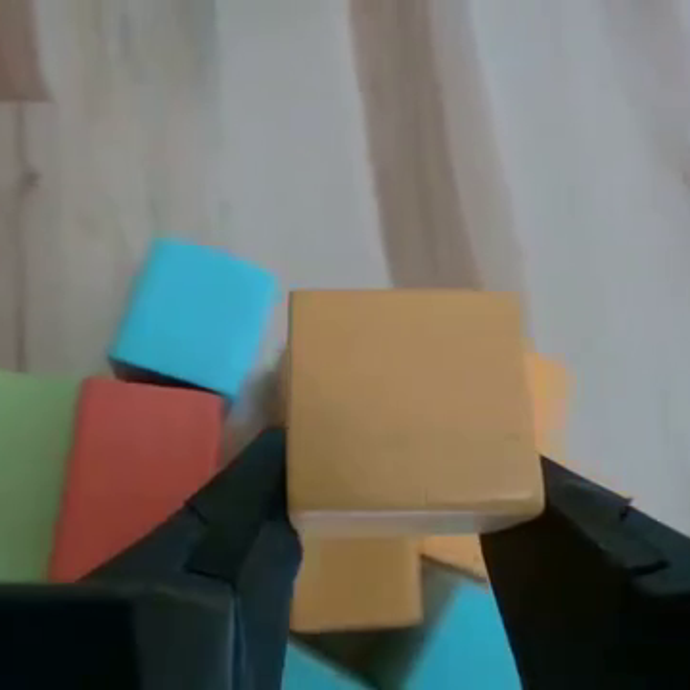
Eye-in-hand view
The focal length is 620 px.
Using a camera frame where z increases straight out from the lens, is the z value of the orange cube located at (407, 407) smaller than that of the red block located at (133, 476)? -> yes
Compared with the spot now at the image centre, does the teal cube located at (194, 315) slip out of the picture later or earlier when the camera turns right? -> earlier
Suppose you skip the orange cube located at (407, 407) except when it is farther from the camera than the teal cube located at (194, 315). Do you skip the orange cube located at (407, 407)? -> yes
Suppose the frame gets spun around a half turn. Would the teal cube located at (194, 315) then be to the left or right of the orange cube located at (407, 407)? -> right
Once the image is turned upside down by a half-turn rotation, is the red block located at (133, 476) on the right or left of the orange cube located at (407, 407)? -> right
